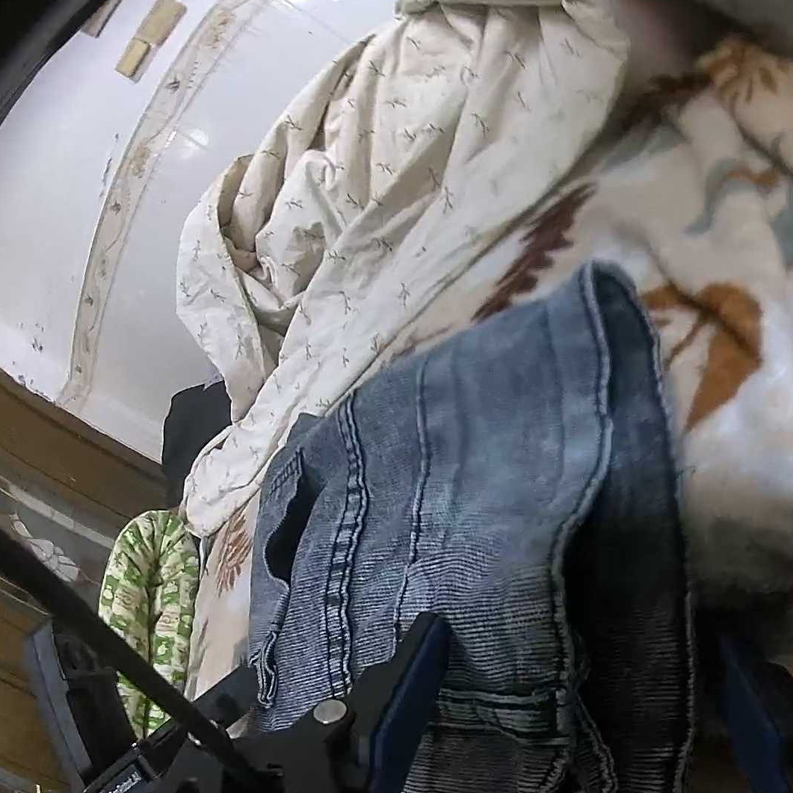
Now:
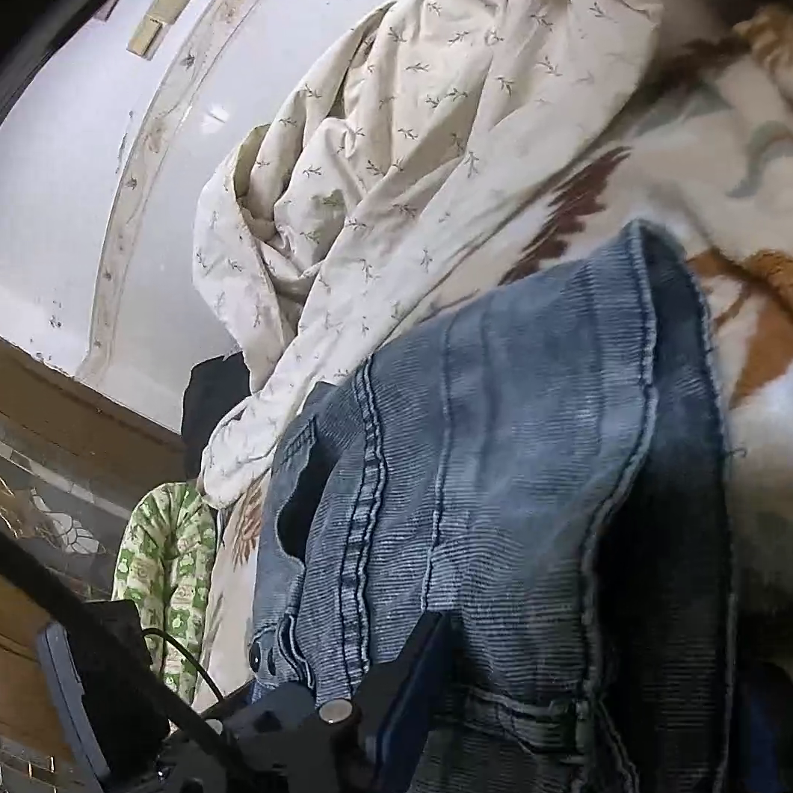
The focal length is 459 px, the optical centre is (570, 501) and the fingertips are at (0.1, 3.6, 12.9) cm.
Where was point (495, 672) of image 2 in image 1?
[475, 671]
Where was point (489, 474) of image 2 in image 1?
[463, 498]
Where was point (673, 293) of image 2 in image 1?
[625, 329]
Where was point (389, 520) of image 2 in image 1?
[370, 542]
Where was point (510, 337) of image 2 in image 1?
[479, 373]
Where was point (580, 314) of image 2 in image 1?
[541, 352]
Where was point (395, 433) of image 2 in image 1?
[376, 462]
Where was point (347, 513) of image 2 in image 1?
[331, 537]
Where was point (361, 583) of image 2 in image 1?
[344, 601]
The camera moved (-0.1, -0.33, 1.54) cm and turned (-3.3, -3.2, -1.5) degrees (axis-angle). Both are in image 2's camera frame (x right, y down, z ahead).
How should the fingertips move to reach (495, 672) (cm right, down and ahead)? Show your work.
Match in image 1: (475, 671)
Lens distortion: small
With the camera's turn undone = (475, 671) rotated by (3.3, 3.2, 1.5) degrees = (499, 638)
Shift in y = 638 − 672 = -34 px
Pixels from centre = 638 − 501 = 137 px
Depth = (focal length × move down − pixels from centre × move ahead) ÷ shift = (459 × (-0.33) − 137 × 1.54) ÷ (-34) = (-151.47 − 210.98) ÷ (-34) = -362.45 ÷ (-34) = 10.7 cm
Right of the camera ≈ -1.8 cm
Down from the camera ≈ 4.2 cm
Offset = (right, down, depth) − fingertips = (-1.8, 4.2, 10.7) − (0.1, 3.6, 12.9) = (-1.9, 0.6, -2.2) cm
If I closed now, would that point be between the fingertips? yes
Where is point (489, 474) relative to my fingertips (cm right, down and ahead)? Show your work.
Match in image 1: (463, 498)
Lens distortion: small
With the camera's turn undone = (463, 498) rotated by (3.3, 3.2, 1.5) degrees = (490, 469)
Shift in y = 469 − 474 = -5 px, too small to triangulate
Depth by eye ≈ 12.9 cm
Right of the camera = (x − centre x) × depth ÷ focal length = (489 − 570) × 12.9 ÷ 459 = -2.3 cm
Down from the camera = (y − centre y) × depth ÷ focal length = (474 − 501) × 12.9 ÷ 459 = -0.8 cm
Offset = (right, down, depth) − fingertips = (-2.3, -0.8, 12.9) − (0.1, 3.6, 12.9) = (-2.4, -4.4, 0.0) cm
If I closed now, would that point be between the fingertips? no
